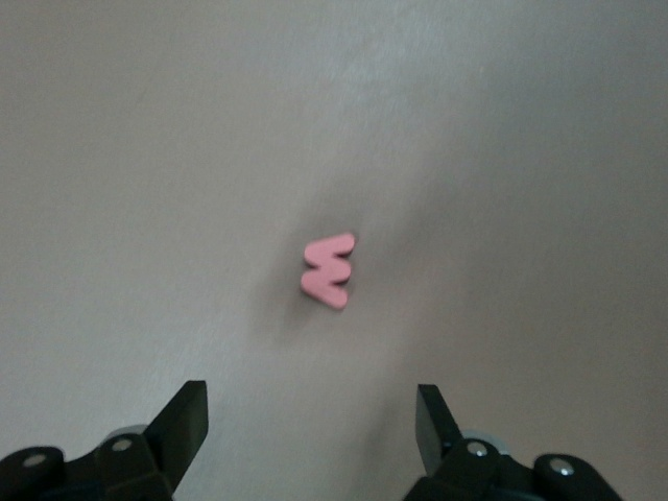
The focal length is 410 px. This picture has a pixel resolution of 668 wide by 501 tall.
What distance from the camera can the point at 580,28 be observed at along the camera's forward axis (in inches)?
7.81

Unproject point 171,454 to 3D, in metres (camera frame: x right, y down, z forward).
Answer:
(-0.050, 0.060, 0.121)

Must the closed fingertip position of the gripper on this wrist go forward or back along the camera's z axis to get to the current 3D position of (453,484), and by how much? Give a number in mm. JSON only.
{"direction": "back", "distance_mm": 76}

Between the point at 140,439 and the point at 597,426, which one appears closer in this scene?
the point at 140,439

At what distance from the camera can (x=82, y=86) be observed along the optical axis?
7.96 inches

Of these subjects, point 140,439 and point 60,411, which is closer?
point 140,439

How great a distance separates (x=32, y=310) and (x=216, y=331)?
0.097m

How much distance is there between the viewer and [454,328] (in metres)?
0.205

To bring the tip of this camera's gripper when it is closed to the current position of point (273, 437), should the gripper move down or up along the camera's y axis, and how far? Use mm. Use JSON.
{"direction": "down", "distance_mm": 33}

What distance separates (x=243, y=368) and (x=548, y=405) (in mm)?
158

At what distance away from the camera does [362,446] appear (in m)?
0.209

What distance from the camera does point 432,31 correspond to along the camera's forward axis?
0.653 feet

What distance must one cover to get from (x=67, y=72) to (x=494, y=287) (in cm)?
24.1

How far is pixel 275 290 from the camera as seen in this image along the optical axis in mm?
206

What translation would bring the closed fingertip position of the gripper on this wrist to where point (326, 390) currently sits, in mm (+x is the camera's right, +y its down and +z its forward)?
(5, 8, 44)

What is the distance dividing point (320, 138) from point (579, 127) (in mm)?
129

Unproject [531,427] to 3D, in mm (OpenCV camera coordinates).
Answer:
(100, 89, 207)

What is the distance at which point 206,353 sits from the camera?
208mm

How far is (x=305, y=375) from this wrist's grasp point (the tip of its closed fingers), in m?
0.044

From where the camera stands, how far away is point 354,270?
0.671 ft

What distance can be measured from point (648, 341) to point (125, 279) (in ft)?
0.882

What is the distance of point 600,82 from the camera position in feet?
0.653

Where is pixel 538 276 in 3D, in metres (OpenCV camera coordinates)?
(0.101, 0.011, 0.203)

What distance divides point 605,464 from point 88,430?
270mm

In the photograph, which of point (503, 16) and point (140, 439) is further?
point (503, 16)
